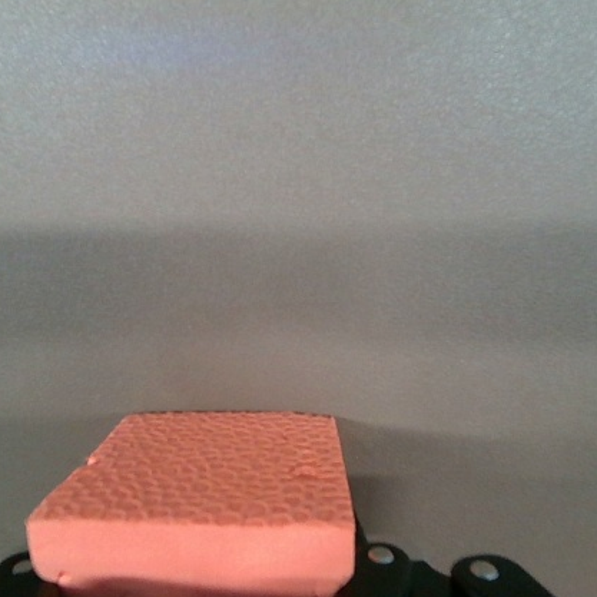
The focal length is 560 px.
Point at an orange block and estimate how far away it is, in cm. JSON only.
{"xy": [195, 506], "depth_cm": 10.9}
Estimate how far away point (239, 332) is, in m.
0.15
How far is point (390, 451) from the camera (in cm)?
15.5
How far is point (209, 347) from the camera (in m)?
0.15
